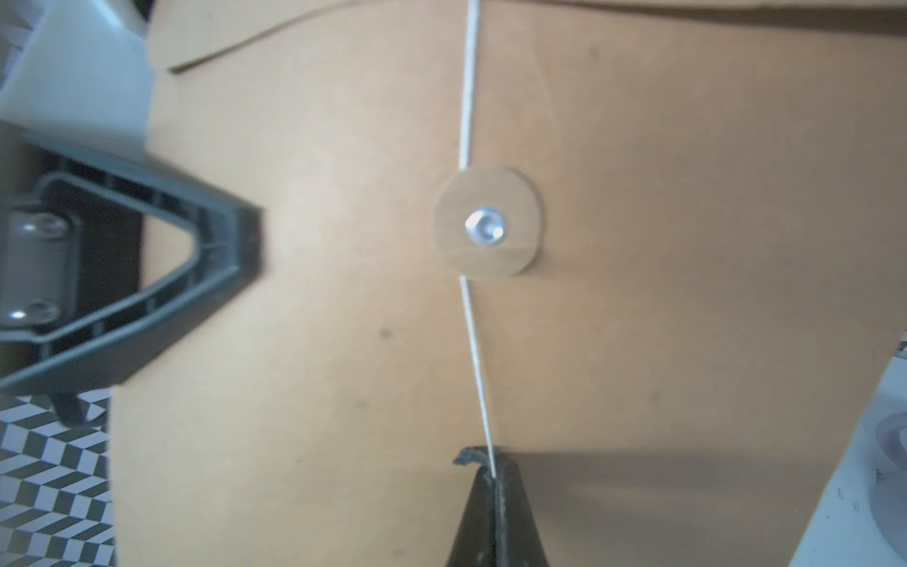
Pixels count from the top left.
How much jaw opening does the round button at (488, 223) require? A rough figure will do.
0.01 metres or so.
Depth of the round button at (488, 223) from the viewer? A rough figure will do.
Depth: 0.08 metres.
